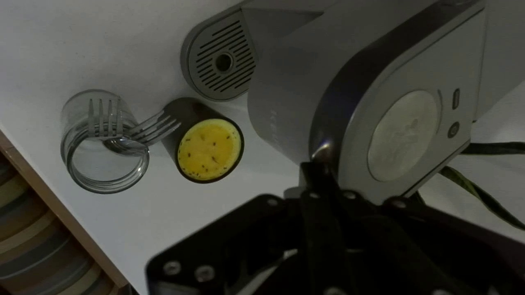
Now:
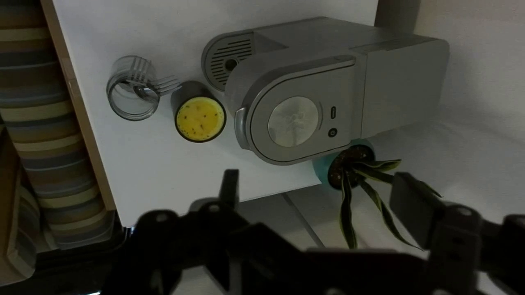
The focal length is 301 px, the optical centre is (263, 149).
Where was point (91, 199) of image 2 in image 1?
[95, 281]
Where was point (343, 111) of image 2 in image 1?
[470, 90]
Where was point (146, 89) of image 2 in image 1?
[123, 140]
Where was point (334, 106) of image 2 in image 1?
[457, 89]
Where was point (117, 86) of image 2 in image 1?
[77, 146]
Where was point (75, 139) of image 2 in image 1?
[47, 220]
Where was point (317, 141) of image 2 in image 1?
[433, 152]
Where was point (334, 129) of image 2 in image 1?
[456, 124]
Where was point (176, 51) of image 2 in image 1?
[144, 65]
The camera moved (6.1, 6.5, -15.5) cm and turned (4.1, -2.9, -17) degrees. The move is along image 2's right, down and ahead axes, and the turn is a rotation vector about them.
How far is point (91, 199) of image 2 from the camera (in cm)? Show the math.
Match in image 1: (95, 281)
Lens distortion: small
Corrected for the turn = (95, 281) rotated by (-4.1, 2.9, 17) degrees = (76, 249)
Disparity in y = 249 − 199 = 50 px
Pixels from centre = 249 − 149 = 100 px
Depth = (focal length × move down − pixels from centre × move ahead) ÷ disparity = (301 × 6.5 − 100 × (-15.5)) ÷ 50 = (1956.5 − (-1550)) ÷ 50 = 3506.5 ÷ 50 = 70.1 cm
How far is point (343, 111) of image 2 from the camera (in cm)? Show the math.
Match in image 1: (470, 90)
Lens distortion: small
Corrected for the turn = (470, 90) rotated by (-4.1, 2.9, 17) degrees = (498, 177)
Disparity in x = 498 − 343 = 155 px
Pixels from centre = 498 − 263 = 235 px
Depth = (focal length × move right − pixels from centre × move ahead) ÷ disparity = (301 × 6.1 − 235 × (-15.5)) ÷ 155 = (1836.1 − (-3642.5)) ÷ 155 = 5478.6 ÷ 155 = 35.3 cm
